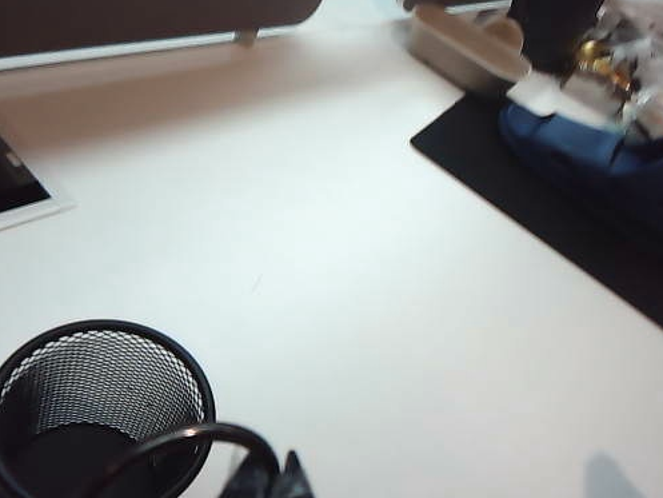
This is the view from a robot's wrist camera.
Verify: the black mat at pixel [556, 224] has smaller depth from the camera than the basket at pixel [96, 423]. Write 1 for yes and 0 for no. 0
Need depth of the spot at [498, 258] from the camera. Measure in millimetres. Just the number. 615
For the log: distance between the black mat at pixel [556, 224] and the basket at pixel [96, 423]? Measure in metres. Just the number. 0.547
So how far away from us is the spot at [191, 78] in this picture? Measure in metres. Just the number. 0.610
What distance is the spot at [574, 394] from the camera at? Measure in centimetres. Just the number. 52.2
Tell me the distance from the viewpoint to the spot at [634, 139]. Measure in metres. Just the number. 0.940
